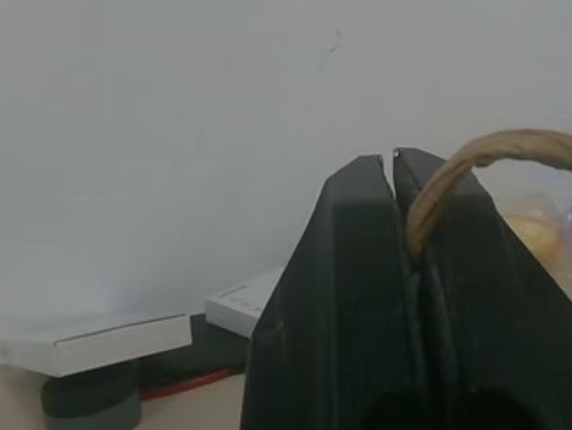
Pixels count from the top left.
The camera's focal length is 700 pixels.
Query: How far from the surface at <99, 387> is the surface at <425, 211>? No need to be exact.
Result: Around 463 mm
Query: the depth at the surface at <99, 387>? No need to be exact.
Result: Around 496 mm
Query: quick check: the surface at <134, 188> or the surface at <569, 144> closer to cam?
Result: The surface at <569, 144>
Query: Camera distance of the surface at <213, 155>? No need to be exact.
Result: Around 656 mm
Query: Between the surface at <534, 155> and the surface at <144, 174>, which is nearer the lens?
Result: The surface at <534, 155>
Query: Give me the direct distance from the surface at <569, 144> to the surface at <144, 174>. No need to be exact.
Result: Around 590 mm
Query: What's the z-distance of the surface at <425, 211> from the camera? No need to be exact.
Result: Around 70 mm
